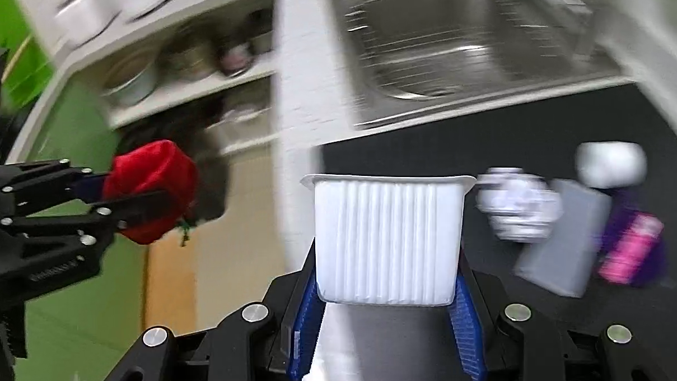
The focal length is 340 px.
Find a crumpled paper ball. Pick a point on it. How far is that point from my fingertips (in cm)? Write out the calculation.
Where the fingertips would meet: pixel (390, 258), depth ≈ 12.9 cm
Crumpled paper ball: pixel (521, 210), depth ≈ 25.1 cm
Ahead = object depth - fingertip depth = 25.1 - 12.9 = 12.2 cm
Right of the fingertips ≈ 10.3 cm
Down from the fingertips ≈ 0.0 cm
Straight-line distance = √(ahead² + right² + down²) = √(12.2² + 10.3² + 0.0²) = 16.0 cm
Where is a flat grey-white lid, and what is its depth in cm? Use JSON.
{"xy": [566, 246], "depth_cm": 26.2}
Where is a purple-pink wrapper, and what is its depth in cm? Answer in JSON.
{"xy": [633, 246], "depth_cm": 23.1}
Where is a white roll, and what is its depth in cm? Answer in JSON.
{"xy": [611, 165], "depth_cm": 27.1}
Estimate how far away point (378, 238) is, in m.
0.093
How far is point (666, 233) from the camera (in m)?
0.258
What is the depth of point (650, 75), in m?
0.399
